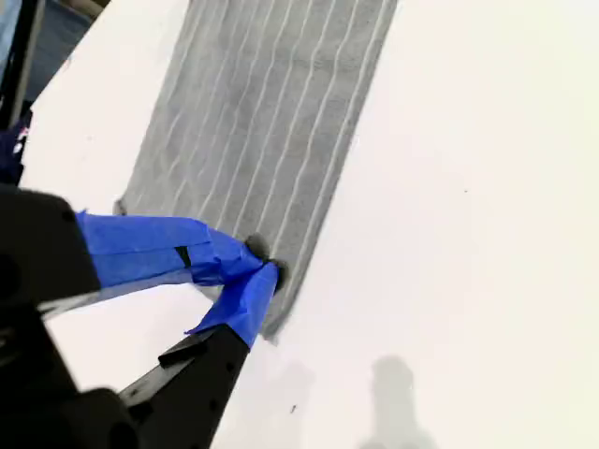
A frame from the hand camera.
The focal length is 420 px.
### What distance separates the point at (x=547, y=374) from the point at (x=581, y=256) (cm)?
Roughly 4.7 centimetres in a straight line.

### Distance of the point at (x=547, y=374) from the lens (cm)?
The camera is 16.2 centimetres from the point at (x=547, y=374).

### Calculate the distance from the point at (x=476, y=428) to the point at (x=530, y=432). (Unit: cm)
The distance is about 2.0 centimetres.

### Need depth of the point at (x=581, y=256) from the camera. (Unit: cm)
It's 16.1 centimetres away.

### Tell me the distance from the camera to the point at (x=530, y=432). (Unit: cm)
The depth is 16.2 centimetres.

